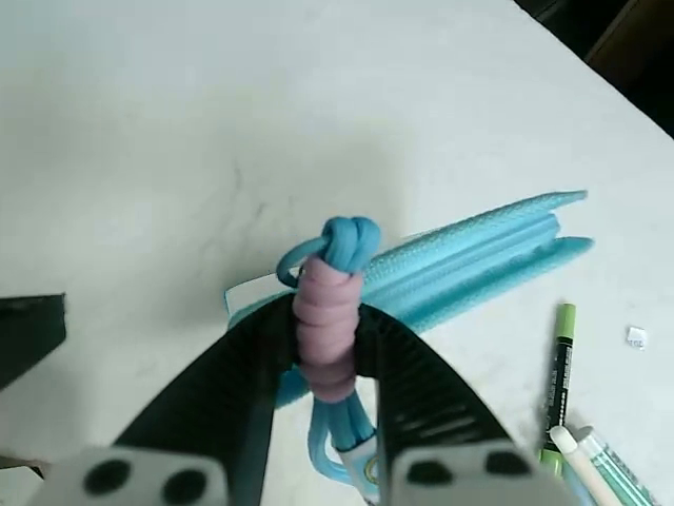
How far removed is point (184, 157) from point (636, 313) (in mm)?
319

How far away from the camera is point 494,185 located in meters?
0.331

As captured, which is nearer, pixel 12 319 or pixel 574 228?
pixel 12 319

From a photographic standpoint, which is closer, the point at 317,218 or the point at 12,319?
the point at 12,319

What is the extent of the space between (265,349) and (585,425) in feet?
0.845

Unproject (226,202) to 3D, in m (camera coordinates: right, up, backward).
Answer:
(-0.081, 0.034, -0.318)

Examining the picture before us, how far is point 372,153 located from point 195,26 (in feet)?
0.532

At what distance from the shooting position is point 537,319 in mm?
309

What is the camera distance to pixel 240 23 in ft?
1.157

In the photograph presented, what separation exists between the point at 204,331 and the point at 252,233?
0.069 m

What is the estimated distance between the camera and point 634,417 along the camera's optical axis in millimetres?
296

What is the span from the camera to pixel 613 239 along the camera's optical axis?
326 millimetres

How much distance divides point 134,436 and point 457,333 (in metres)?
0.244

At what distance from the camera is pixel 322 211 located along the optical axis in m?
0.320

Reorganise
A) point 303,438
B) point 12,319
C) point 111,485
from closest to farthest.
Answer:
point 111,485
point 12,319
point 303,438

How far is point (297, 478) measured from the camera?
27.9cm

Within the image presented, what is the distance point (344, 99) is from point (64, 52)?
20.3 centimetres

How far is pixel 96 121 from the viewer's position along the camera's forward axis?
328mm

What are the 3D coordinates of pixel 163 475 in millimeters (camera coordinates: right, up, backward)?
(-29, -35, -75)

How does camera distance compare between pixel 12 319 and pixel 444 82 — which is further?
pixel 444 82

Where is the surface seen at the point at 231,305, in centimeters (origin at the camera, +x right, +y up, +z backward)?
(-7.3, -3.2, -29.8)

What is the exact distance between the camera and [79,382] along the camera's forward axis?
286 millimetres

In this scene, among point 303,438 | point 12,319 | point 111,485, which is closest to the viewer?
point 111,485
